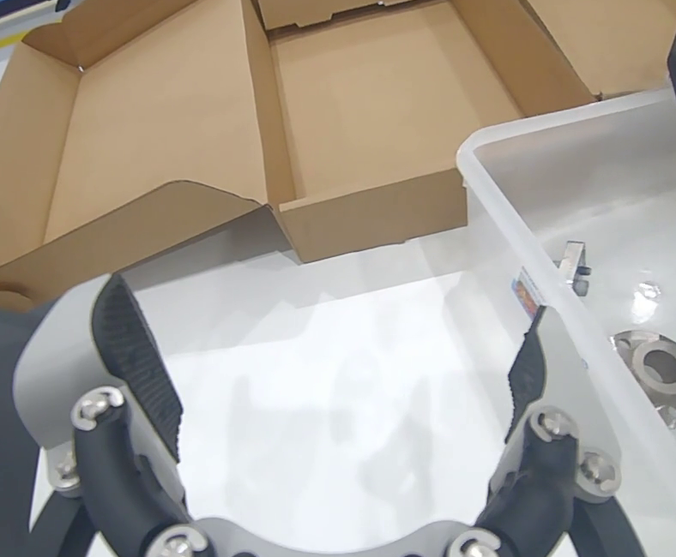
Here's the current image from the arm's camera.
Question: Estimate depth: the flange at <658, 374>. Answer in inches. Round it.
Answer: 9 in.

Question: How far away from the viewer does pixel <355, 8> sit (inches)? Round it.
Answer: 18 in.

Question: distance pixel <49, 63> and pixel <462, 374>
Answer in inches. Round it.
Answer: 19 in.

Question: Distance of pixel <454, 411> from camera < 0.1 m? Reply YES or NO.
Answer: NO.

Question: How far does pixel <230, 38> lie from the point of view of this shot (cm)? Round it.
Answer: 34 cm.

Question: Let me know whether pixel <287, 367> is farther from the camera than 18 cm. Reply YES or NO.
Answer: YES.

